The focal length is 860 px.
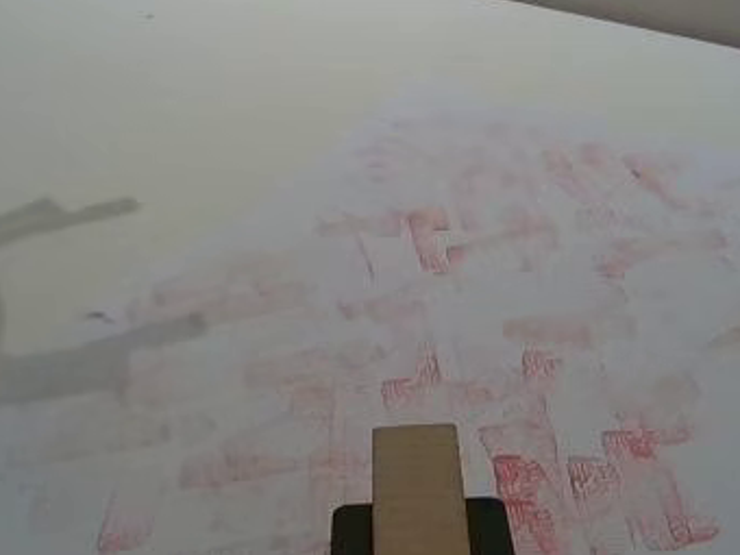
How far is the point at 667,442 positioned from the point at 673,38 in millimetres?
298

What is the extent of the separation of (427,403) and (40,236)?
166mm

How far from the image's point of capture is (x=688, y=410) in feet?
0.792

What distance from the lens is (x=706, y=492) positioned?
21.7 cm

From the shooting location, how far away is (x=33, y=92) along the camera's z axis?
422 mm

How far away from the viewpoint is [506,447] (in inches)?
9.09

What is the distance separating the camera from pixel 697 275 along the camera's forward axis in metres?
0.292

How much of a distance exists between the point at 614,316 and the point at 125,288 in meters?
0.164

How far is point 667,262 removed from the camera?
299 mm

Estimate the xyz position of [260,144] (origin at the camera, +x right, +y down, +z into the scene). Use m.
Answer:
(-0.047, -0.057, 0.374)

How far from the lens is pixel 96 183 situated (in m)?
0.352

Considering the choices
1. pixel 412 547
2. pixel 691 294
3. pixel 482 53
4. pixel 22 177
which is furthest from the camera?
pixel 482 53

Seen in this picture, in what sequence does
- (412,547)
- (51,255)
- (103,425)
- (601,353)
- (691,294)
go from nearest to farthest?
(412,547)
(103,425)
(601,353)
(691,294)
(51,255)

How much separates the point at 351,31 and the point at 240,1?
8.3cm

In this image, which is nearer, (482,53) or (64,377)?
(64,377)

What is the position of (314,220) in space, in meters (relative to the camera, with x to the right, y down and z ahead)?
(-0.021, -0.021, 0.325)

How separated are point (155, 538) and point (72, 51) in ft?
1.086

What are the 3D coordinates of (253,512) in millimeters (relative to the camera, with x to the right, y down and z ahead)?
(-29, 59, 214)

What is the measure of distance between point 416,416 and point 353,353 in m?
0.033

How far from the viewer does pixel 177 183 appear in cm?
35.0

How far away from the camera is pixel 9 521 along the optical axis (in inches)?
8.38

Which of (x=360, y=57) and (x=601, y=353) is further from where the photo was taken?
(x=360, y=57)
